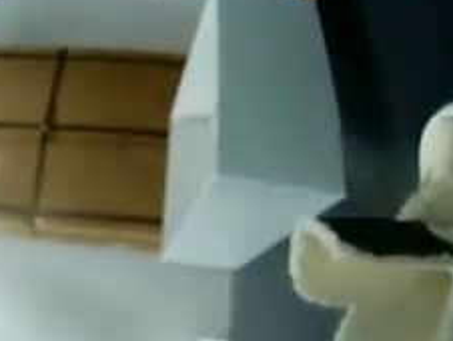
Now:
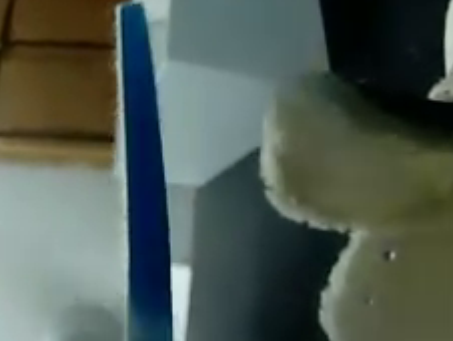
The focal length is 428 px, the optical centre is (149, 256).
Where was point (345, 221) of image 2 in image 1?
[343, 302]
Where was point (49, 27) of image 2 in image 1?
[91, 112]
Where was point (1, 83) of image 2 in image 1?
[46, 164]
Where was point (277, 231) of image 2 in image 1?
[304, 306]
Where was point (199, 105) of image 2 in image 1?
[239, 204]
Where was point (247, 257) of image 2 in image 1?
[279, 330]
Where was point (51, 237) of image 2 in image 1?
[92, 313]
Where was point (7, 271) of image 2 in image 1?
out of view
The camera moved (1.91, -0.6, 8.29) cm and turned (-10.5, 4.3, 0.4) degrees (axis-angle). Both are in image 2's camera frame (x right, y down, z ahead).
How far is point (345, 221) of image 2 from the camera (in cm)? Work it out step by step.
Match in image 1: (343, 302)
Lens distortion: too large to triangulate
Depth ≈ 13.0 cm
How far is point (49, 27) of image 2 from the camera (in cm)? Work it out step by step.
Match in image 1: (91, 112)
Lens distortion: too large to triangulate
Depth ≈ 133.5 cm
